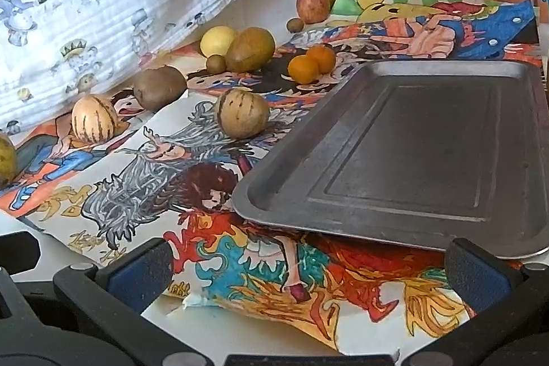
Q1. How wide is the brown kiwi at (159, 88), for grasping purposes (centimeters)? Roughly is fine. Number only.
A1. 6

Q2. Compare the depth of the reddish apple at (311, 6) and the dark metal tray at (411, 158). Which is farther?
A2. reddish apple

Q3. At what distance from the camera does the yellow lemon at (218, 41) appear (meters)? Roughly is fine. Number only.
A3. 0.58

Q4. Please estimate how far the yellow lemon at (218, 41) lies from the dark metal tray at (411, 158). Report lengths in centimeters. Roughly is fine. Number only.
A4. 37

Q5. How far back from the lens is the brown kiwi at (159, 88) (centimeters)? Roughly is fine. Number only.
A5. 44

